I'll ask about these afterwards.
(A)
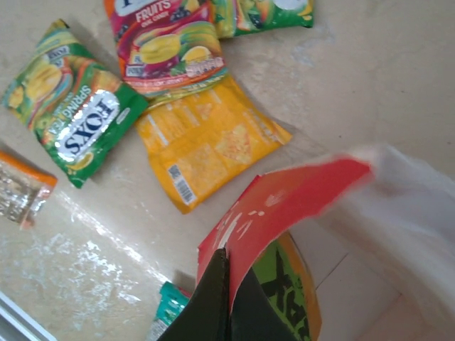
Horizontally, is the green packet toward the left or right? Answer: left
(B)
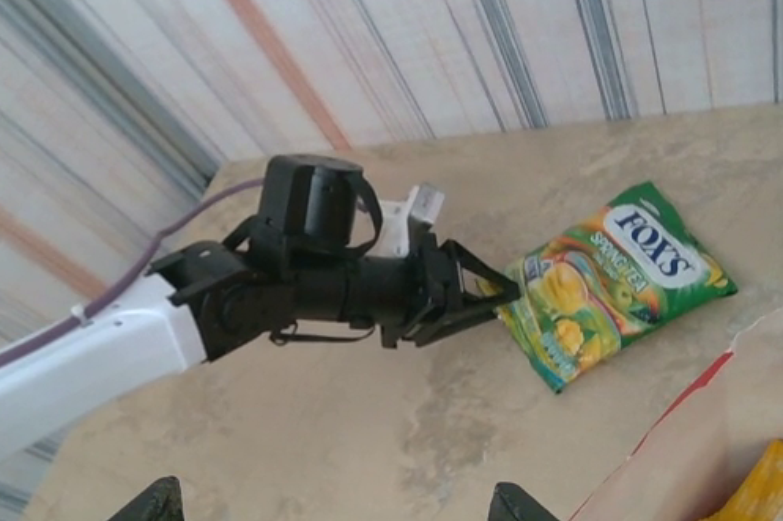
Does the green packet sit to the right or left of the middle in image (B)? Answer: right
